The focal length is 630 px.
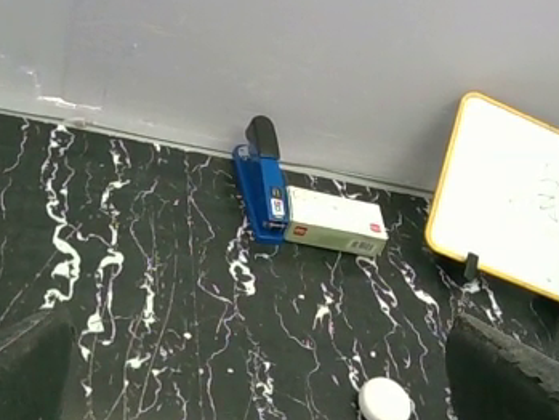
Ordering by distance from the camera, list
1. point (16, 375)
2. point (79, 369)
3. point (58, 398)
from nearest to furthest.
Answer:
point (16, 375)
point (58, 398)
point (79, 369)

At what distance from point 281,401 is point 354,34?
407 mm

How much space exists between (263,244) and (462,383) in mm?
531

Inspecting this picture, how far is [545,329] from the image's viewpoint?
2.442 feet

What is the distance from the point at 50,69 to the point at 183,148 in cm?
16.4

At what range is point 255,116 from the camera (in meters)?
0.757

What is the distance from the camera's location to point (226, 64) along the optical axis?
70.4 centimetres

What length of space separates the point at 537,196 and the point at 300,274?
330 mm

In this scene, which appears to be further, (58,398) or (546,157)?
(546,157)

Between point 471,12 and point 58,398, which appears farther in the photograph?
point 471,12

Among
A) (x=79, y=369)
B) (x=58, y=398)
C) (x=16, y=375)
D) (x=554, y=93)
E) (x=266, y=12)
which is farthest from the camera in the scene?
(x=554, y=93)

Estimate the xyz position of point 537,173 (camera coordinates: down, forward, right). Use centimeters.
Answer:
(-4.4, 78.4, 31.8)

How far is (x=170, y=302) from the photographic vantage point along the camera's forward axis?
1.853 feet

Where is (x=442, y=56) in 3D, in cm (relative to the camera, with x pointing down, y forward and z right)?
(-17.8, 74.8, 19.0)

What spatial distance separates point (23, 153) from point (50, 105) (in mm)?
83

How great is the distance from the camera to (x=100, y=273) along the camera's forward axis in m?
0.558

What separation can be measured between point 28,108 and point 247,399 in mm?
394

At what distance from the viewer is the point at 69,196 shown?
1.999 ft

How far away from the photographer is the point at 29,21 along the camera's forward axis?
2.065 ft

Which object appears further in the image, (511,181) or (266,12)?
(511,181)

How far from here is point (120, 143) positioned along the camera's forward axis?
692 millimetres

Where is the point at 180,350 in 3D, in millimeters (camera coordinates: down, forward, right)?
(121, 534, -86)

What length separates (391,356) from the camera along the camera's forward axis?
24.43 inches
